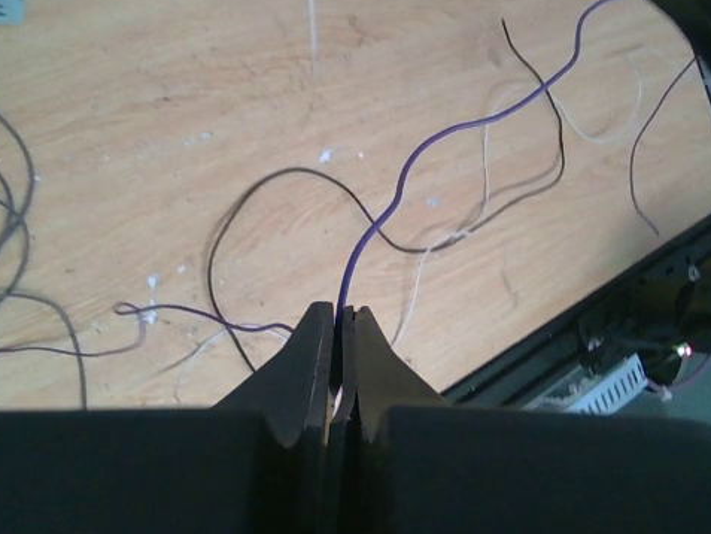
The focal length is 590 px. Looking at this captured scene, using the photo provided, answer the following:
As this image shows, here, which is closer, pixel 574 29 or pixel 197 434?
pixel 197 434

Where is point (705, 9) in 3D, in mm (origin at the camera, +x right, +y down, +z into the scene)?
(217, -159, 361)

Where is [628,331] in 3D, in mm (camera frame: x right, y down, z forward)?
(299, 71, 649)

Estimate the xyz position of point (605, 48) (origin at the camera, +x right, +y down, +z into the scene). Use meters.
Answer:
(0.286, -0.250, 0.667)

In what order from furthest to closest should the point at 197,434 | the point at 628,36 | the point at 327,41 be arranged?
the point at 628,36 > the point at 327,41 > the point at 197,434

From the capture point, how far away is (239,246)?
1.579 ft

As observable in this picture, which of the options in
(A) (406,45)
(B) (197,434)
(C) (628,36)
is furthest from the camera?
(C) (628,36)

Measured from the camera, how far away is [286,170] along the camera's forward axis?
50.1 centimetres

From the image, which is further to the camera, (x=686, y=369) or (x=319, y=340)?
(x=686, y=369)

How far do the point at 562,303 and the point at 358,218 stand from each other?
0.26m

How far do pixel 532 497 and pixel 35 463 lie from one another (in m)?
0.03

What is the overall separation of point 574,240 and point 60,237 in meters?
0.51

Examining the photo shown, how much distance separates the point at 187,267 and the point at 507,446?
1.485ft

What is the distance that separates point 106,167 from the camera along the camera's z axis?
43.8cm

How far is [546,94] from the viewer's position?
2.059 ft

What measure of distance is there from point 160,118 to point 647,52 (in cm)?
57.5

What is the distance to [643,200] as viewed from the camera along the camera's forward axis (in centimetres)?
68.7

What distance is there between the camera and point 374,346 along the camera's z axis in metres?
0.11

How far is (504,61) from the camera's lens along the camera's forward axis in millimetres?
605

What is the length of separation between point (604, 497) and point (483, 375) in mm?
572

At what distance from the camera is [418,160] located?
558 mm

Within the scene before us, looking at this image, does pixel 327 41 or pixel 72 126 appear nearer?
pixel 72 126

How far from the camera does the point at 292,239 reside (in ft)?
1.65
